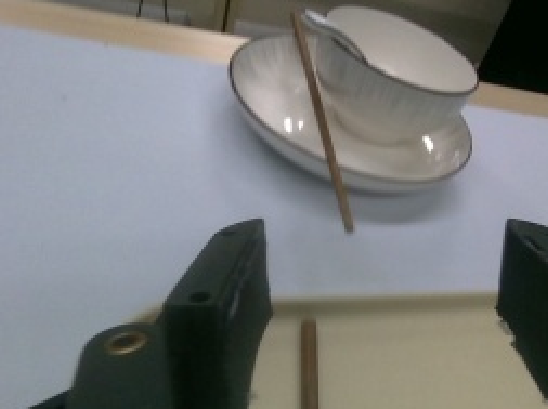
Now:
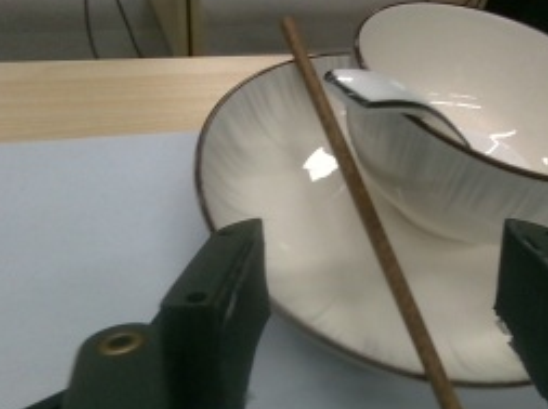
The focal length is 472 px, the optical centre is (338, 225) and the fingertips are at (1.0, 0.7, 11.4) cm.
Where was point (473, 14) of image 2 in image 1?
[393, 20]
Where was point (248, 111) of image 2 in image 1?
[262, 54]
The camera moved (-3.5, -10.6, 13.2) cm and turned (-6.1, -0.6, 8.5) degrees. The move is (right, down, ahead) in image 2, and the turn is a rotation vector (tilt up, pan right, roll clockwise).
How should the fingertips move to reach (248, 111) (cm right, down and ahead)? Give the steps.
Same point in image 1: (262, 54)
Lens distortion: small
With the camera's turn undone = (262, 54) rotated by (6.1, 0.6, -8.5) degrees = (234, 9)
Shift in y = 9 - 111 = -102 px
Pixels from centre = 9 - 225 = -216 px
Depth = (focal length * move down - pixels from centre * move ahead) / shift = (472 * (-10.6) - (-216) * 13.2) / (-102) = (-5003.2 - (-2851.2)) / (-102) = -2152 / (-102) = 21.1 cm
Right of the camera = (x - centre x) * depth / focal length = (248 - 338) * 21.1 / 472 = -4.0 cm
Down from the camera = (y - centre y) * depth / focal length = (111 - 225) * 21.1 / 472 = -5.1 cm
Offset = (right, down, depth) - fingertips = (-4.0, -5.1, 21.1) - (1.0, 0.7, 11.4) = (-5.0, -5.8, 9.7) cm
Between the fingers? no
